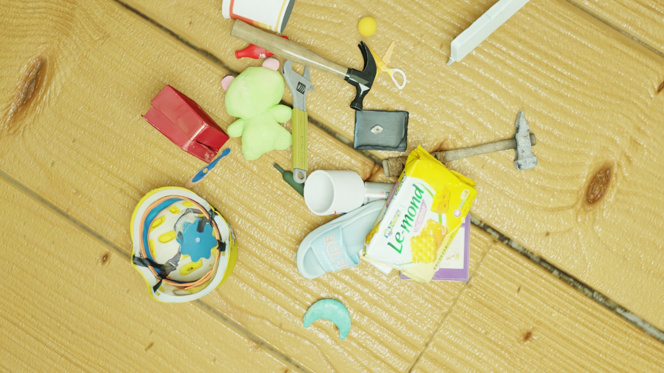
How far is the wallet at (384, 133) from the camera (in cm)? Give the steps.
Edges: (354, 130), (407, 130)
True span ≈ 11.3 cm
Apparent span = 407 - 354 = 53 px
Focal length ≈ 480 px
Distance from the camera = focal length × true span / apparent span = 480 × 11.3 / 53 = 102.3 cm
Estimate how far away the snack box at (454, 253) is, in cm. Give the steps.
Edges: (470, 213), (434, 280)
True span ≈ 16.0 cm
Apparent span = √((470 - 434)² + (280 - 213)²) = 76 px
Distance from the camera = focal length × true span / apparent span = 480 × 16.0 / 76 = 101.1 cm
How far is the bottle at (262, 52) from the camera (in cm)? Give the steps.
Edges: (234, 53), (288, 39)
True span ≈ 11.9 cm
Apparent span = √((288 - 234)² + (53 - 39)²) = 56 px
Distance from the camera = focal length × true span / apparent span = 480 × 11.9 / 56 = 102.0 cm
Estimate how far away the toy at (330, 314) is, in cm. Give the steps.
Edges: (306, 311), (351, 325)
True span ≈ 10.2 cm
Apparent span = √((351 - 306)² + (325 - 311)²) = 47 px
Distance from the camera = focal length × true span / apparent span = 480 × 10.2 / 47 = 104.2 cm
